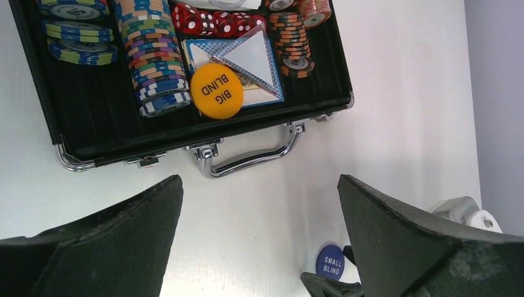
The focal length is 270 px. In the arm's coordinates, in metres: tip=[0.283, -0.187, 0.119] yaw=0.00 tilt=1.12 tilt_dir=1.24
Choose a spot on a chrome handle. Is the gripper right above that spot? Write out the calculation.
Chrome handle: pixel (206, 150)
Where the gripper would land: (191, 183)
Gap right in the picture ≈ 0.002 m
Gap up in the picture ≈ 0.027 m
Picture right, in the arm's axes = (cos(yaw), sin(yaw)) = (cos(0.00), sin(0.00)) = (1.000, 0.000)
Picture up, in the arm's axes = (-sin(yaw), cos(yaw)) = (0.000, 1.000)
Move = gap right × picture right + gap up × picture up = 0.002 × (1.000, 0.000) + 0.027 × (0.000, 1.000) = (0.002, 0.027) m
Target = tip + move = (0.283, -0.187) + (0.002, 0.027) = (0.285, -0.160) m
Distance to move = √(0.002² + 0.027²) = 0.027 m
Lined up (within 0.02 m)? 0.027 ≥ 0.02, so no
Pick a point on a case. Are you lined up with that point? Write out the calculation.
Case: pixel (102, 135)
Where the gripper would land: (191, 183)
Gap right in the picture ≈ -0.073 m
Gap up in the picture ≈ 0.034 m
Picture right, in the arm's axes = (cos(yaw), sin(yaw)) = (cos(0.00), sin(0.00)) = (1.000, 0.000)
Picture up, in the arm's axes = (-sin(yaw), cos(yaw)) = (0.000, 1.000)
Move = gap right × picture right + gap up × picture up = -0.073 × (1.000, 0.000) + 0.034 × (0.000, 1.000) = (-0.073, 0.034) m
Target = tip + move = (0.283, -0.187) + (-0.073, 0.034) = (0.210, -0.153) m
Distance to move = √((-0.073)² + 0.034²) = 0.081 m
Lined up (within 0.02 m)? 0.081 ≥ 0.02, so no
